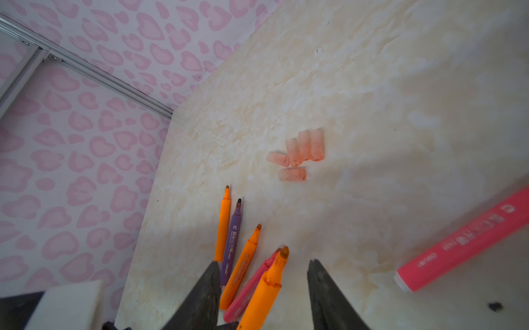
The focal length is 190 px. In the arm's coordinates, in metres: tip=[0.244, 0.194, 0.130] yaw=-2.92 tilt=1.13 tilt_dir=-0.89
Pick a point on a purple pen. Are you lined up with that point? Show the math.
Purple pen: pixel (234, 227)
Spot straight below the gripper: (350, 269)
Error right in the image ≈ -0.159 m
Error up in the image ≈ 0.054 m
Image right, in the arm's axes = (cos(yaw), sin(yaw)) = (cos(-2.92), sin(-2.92)) = (-0.976, -0.220)
Image up, in the arm's axes = (-sin(yaw), cos(yaw)) = (0.220, -0.976)
Move = error right * image right + error up * image up = -0.159 * (-0.976, -0.220) + 0.054 * (0.220, -0.976) = (0.167, -0.018) m
Target = tip + move = (0.244, 0.194) + (0.167, -0.018) = (0.411, 0.176) m
Distance to move = sqrt(0.167^2 + (-0.018)^2) = 0.168 m
Lined up (within 0.02 m)? 0.168 >= 0.02, so no
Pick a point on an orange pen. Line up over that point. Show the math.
Orange pen: pixel (267, 291)
Spot straight below the gripper: (350, 269)
Error right in the image ≈ -0.025 m
Error up in the image ≈ -0.011 m
Image right, in the arm's axes = (cos(yaw), sin(yaw)) = (cos(-2.92), sin(-2.92)) = (-0.976, -0.220)
Image up, in the arm's axes = (-sin(yaw), cos(yaw)) = (0.220, -0.976)
Move = error right * image right + error up * image up = -0.025 * (-0.976, -0.220) + (-0.011) * (0.220, -0.976) = (0.022, 0.016) m
Target = tip + move = (0.244, 0.194) + (0.022, 0.016) = (0.266, 0.210) m
Distance to move = sqrt(0.022^2 + 0.016^2) = 0.027 m
Lined up to begin with (within 0.02 m)? 0.027 >= 0.02, so no
